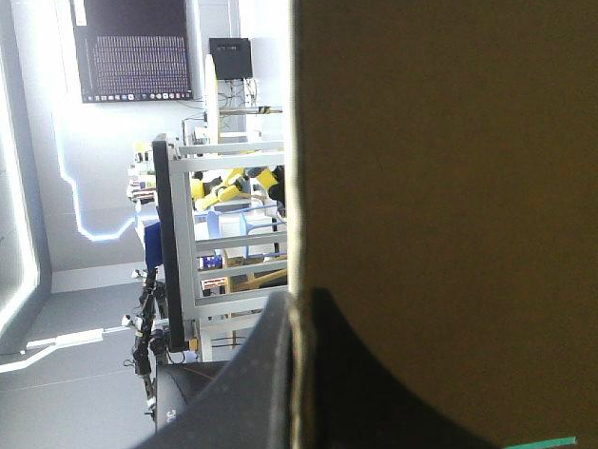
What distance separates the spot at 51,71 from the spot at 25,142? Answer in m.
0.86 m

Looking at this photo, what's the depth of the spot at 144,310? Answer in m.
2.52 m

what's the real distance the spot at 68,356 to the spot at 209,357
Answer in m.
3.17 m

what depth is the spot at 351,332 at
Answer in m.
0.09 m

Which is further off, the spot at 209,357 or the spot at 71,78?
The spot at 71,78

How distant is the spot at 351,332 from the spot at 71,78? Answer in m.
6.19 m

what is distance of the spot at 68,356 to the camera
Answer in m.
4.95 m

What's the depth of the spot at 25,142 in this frame? Answer in m.
5.33 m

